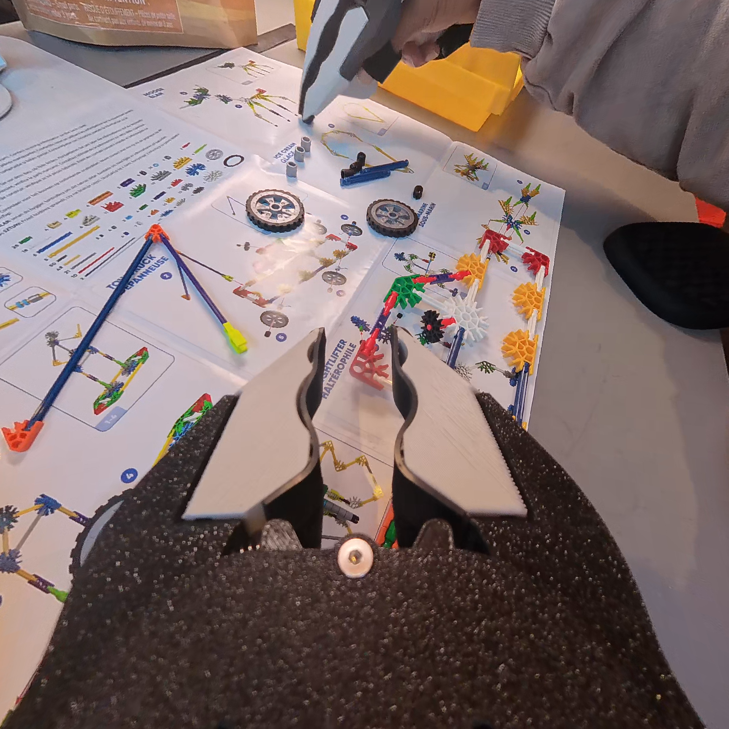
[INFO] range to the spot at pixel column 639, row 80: 24 cm
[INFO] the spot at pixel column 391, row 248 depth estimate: 26 cm
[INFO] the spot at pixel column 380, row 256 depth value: 25 cm
